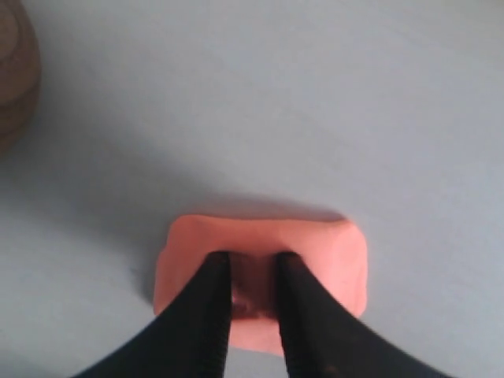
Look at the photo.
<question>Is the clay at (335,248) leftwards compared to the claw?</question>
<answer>no</answer>
